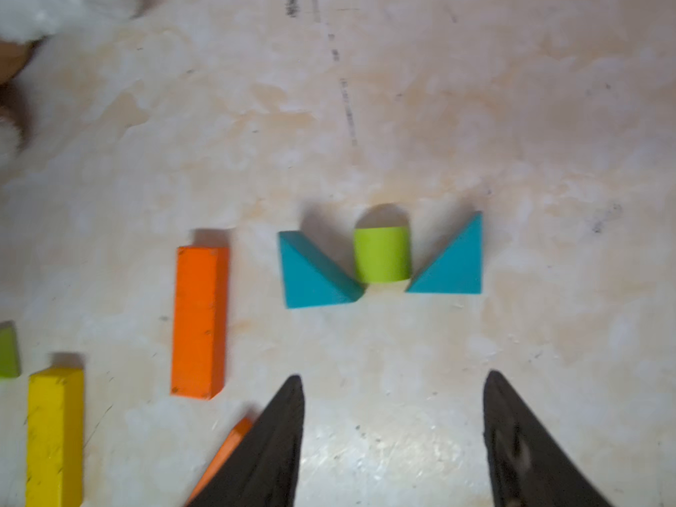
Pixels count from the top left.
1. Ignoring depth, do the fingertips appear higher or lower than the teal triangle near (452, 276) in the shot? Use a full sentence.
In the shot, the fingertips appear lower than the teal triangle near (452, 276).
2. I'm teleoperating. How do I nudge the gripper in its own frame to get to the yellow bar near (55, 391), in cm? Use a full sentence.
Go 22.7 centimeters to the left, 11.9 centimeters down and 9.0 centimeters forward.
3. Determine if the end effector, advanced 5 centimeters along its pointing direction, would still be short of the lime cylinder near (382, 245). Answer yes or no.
yes
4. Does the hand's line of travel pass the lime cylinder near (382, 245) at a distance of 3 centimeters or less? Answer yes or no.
yes
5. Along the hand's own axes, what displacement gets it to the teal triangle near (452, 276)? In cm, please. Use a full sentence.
Shift 3.6 centimeters to the right, 2.4 centimeters down and 8.7 centimeters forward.
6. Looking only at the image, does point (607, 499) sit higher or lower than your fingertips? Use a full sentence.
Point (607, 499) is lower in the image.
